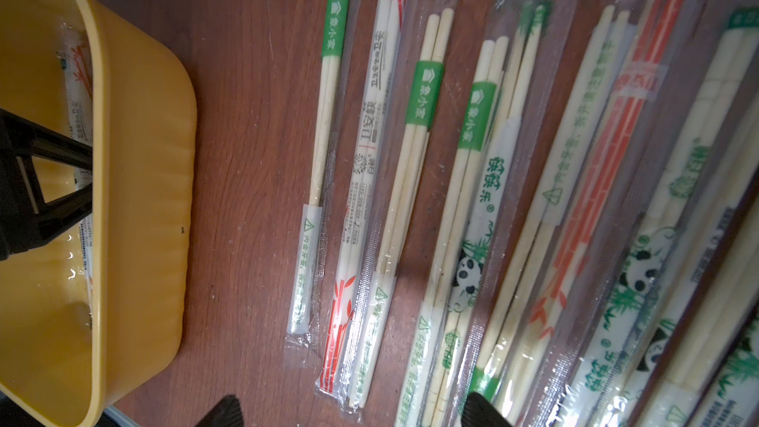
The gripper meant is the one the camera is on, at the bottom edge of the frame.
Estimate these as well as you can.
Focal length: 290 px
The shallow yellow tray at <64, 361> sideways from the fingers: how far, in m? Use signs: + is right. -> -0.229
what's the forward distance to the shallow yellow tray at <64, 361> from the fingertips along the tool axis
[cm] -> 9.8
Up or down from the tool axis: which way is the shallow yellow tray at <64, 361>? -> down
